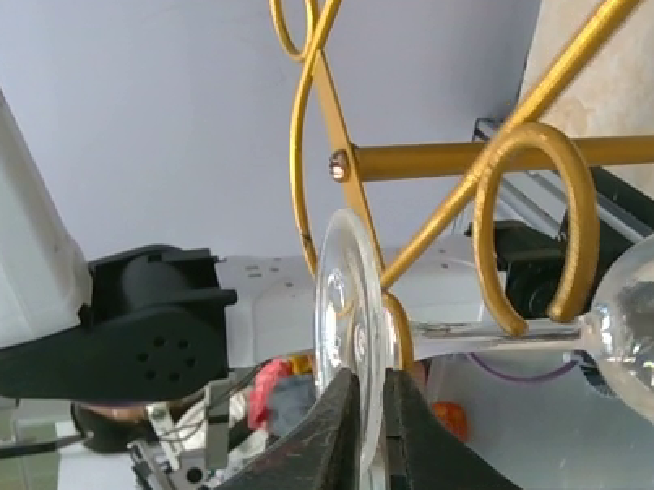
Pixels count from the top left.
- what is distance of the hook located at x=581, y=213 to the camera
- 85 millimeters
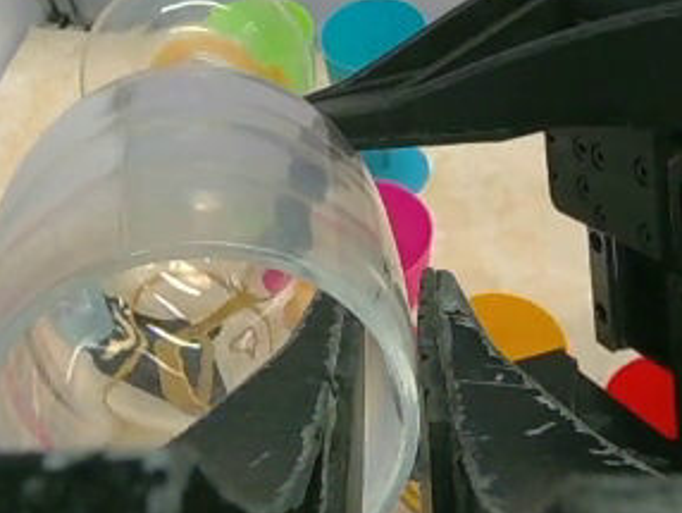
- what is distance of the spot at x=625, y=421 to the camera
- 228 millimeters
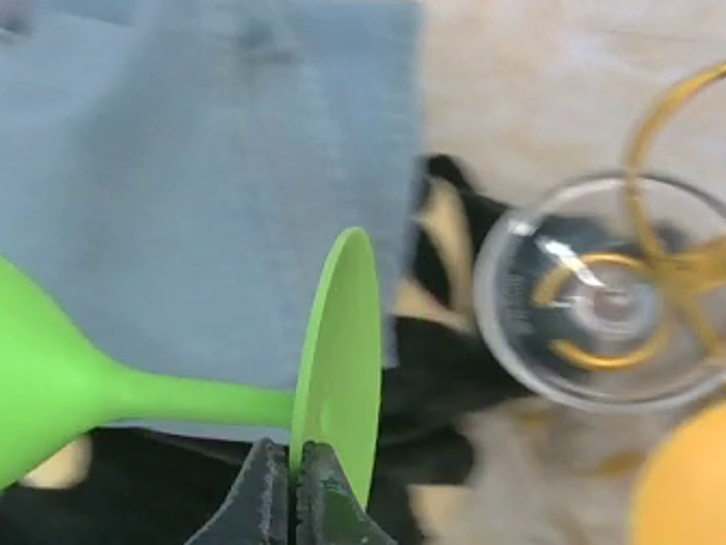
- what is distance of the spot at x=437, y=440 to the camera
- 497 millimeters
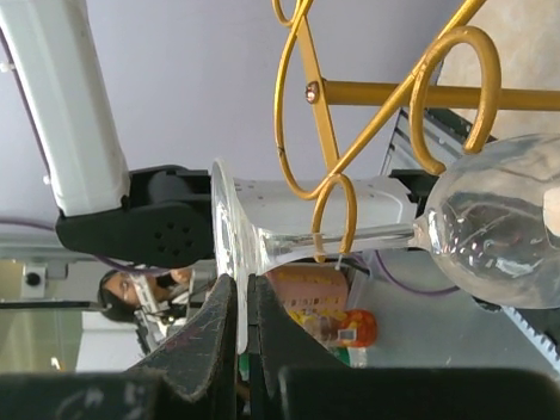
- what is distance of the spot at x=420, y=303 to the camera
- 697 millimeters
